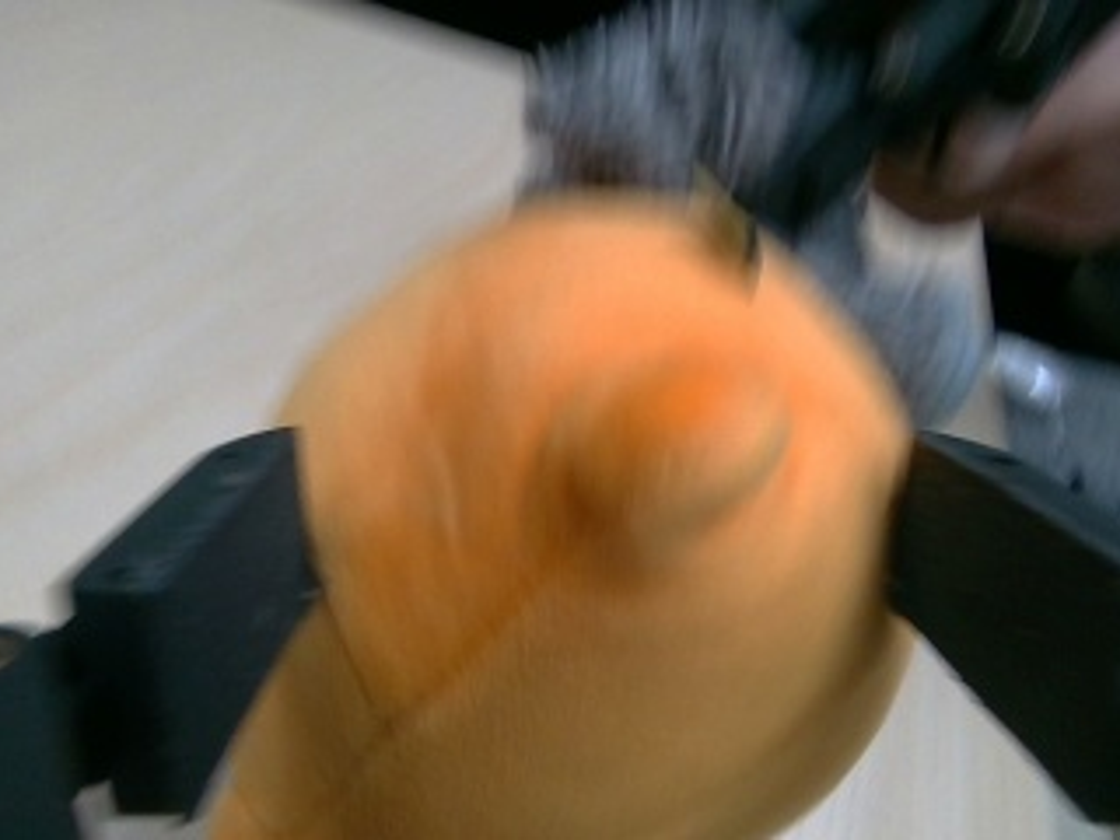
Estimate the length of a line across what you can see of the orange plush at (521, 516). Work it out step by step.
Physical size ≈ 7.0 cm
Opposite edges: (309, 516), (887, 516)
Size in the image = 887 − 309 = 578 px
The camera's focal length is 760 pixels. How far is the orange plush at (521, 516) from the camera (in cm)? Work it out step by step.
Depth = focal length × physical size / size in the image = 760 × 7.0 / 578 = 9.2 cm
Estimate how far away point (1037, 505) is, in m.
0.072
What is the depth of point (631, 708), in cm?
8.5
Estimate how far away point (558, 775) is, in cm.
8.5
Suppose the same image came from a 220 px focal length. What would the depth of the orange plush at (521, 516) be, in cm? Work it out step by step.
Depth = focal length × physical size / size in the image = 220 × 7.0 / 578 = 2.7 cm
